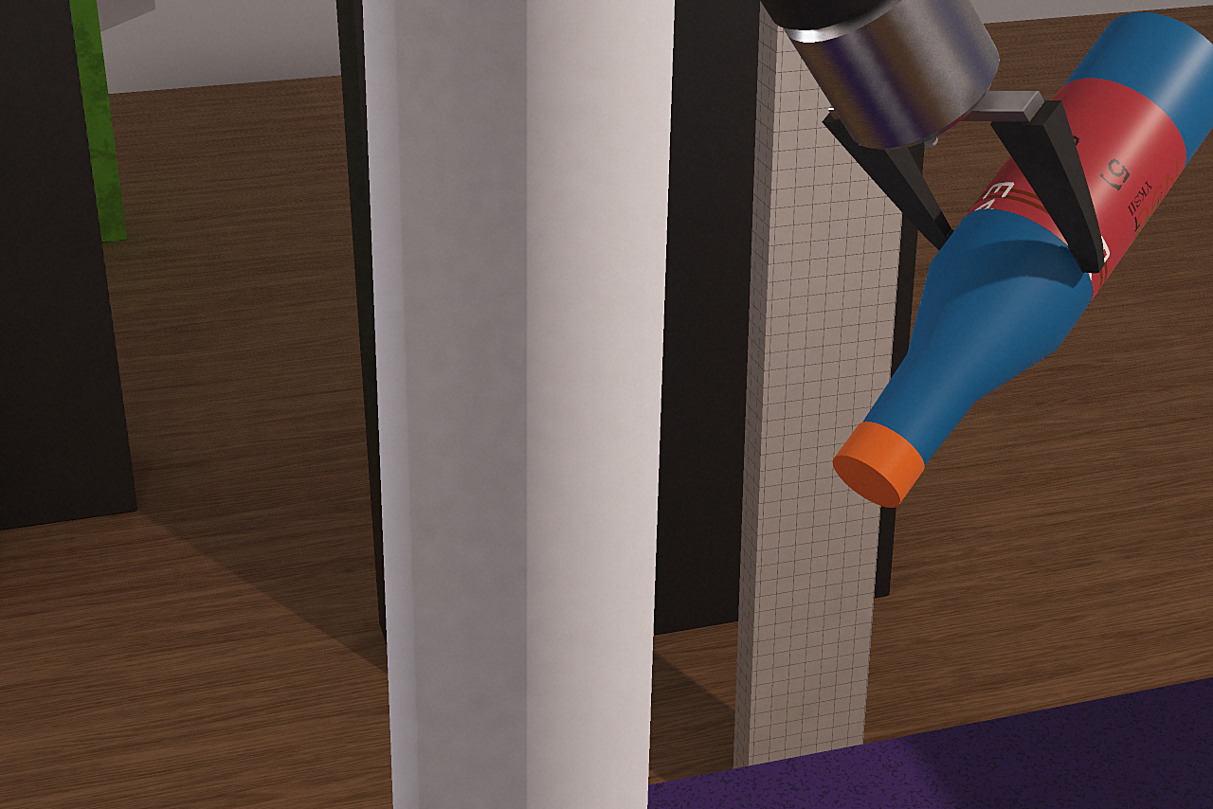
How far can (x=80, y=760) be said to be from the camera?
7.149 feet

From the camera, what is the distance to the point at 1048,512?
8.936 ft

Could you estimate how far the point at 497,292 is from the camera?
1.280 feet

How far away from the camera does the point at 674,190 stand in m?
2.15

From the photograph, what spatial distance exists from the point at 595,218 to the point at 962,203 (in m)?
3.71

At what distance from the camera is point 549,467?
1.340 ft

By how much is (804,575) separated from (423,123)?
1574mm

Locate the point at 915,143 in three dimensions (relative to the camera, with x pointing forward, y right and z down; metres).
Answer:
(0.645, 0.112, -0.095)

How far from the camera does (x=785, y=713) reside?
1.99m

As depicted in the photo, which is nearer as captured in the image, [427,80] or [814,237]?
[427,80]

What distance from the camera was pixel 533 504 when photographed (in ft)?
1.35

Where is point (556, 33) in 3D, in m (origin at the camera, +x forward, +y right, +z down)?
(0.368, -0.010, -0.077)

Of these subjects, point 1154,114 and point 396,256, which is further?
point 1154,114

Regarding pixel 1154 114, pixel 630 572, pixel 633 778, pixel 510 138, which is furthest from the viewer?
pixel 1154 114

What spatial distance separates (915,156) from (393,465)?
6.156 feet

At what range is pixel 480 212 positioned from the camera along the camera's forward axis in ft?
1.26

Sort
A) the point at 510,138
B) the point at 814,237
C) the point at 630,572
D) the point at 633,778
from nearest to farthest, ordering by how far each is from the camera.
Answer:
the point at 510,138, the point at 630,572, the point at 633,778, the point at 814,237

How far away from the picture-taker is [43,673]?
2347 millimetres

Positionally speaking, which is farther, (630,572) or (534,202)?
(630,572)

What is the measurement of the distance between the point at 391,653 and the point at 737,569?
1.98 m

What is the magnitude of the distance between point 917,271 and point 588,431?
3286mm

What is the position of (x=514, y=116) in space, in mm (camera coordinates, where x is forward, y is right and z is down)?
(373, -19, -60)

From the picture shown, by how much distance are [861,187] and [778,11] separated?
3.713 feet
